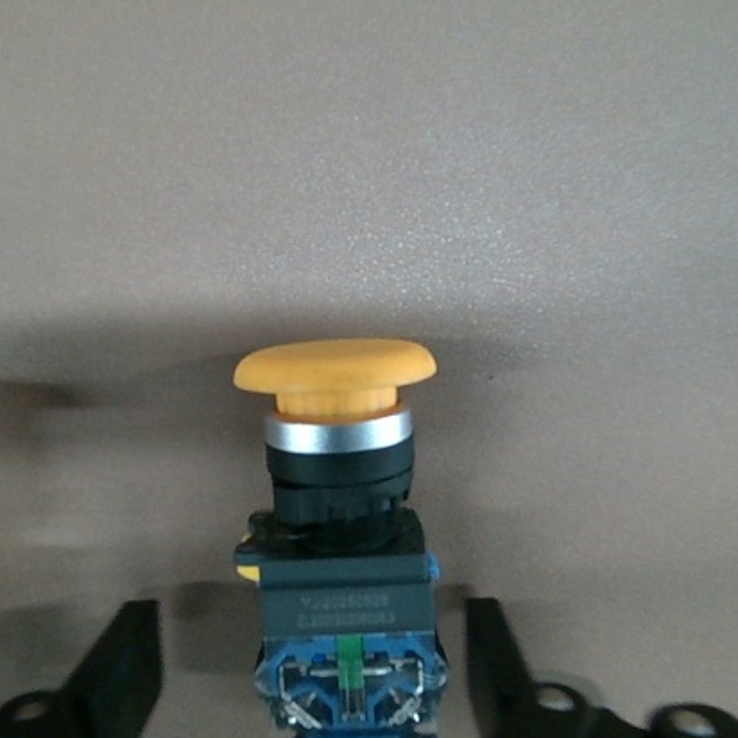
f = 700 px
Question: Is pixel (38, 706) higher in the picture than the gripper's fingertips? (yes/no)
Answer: No

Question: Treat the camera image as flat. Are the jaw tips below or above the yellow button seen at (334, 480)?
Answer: Below

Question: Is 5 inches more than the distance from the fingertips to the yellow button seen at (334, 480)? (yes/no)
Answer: Yes

